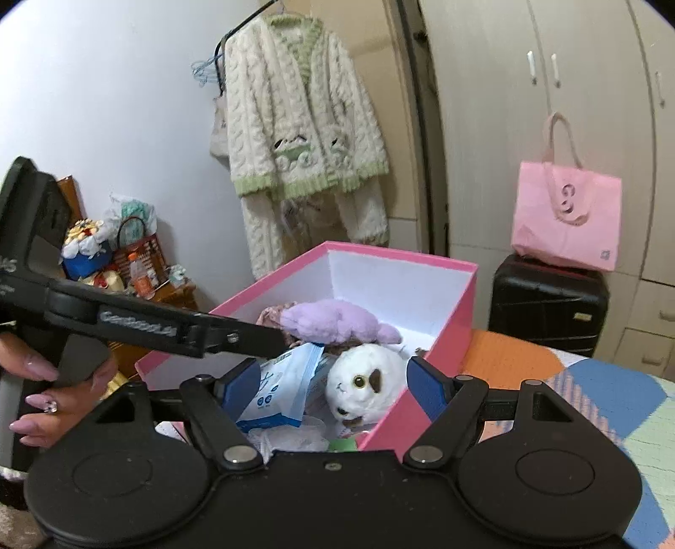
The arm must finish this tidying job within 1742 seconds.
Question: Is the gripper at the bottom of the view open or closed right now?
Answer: Open

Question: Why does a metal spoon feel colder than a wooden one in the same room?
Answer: Metal conducts heat away from your hand faster than wood does.

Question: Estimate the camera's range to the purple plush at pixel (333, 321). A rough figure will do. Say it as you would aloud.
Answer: twenty-eight centimetres

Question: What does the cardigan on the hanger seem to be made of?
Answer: Knitted yarn

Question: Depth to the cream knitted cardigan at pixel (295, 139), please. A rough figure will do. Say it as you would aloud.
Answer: eighty-seven centimetres

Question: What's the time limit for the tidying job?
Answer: 1742 seconds

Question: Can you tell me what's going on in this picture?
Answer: A black gripper faces an open pink box holding plush toys and packets in a bedroom, with a hand holding another black device at the left and clothes, a bag and a suitcase behind.

